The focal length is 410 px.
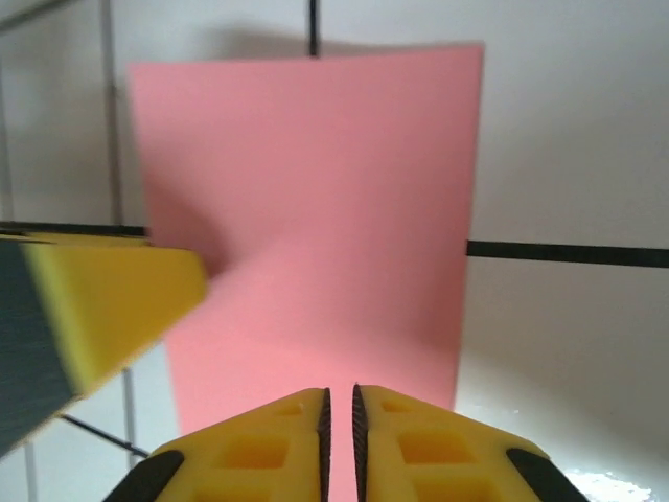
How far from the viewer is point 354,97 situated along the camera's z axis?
11.5cm

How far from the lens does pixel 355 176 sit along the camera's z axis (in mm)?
117

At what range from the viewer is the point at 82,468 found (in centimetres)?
21.3

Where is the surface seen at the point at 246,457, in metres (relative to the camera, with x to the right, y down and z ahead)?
(-0.016, 0.036, 0.073)

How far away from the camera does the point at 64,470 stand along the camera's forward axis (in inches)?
8.76

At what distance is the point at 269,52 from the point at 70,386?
0.107 meters

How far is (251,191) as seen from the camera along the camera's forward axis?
0.129 metres

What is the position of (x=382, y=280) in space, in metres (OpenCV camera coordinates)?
(0.014, 0.007, 0.117)

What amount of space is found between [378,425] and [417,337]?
0.045 metres

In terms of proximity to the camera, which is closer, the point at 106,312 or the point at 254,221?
the point at 106,312

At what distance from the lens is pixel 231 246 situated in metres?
0.134

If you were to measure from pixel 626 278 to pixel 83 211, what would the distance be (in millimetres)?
206

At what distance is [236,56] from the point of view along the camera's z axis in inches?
5.31

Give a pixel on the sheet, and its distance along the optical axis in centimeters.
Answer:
[315,209], 12.4 centimeters

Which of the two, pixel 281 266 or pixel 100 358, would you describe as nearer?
pixel 100 358

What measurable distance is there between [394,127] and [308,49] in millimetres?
37

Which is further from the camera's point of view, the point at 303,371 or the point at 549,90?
the point at 303,371

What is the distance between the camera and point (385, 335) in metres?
0.118
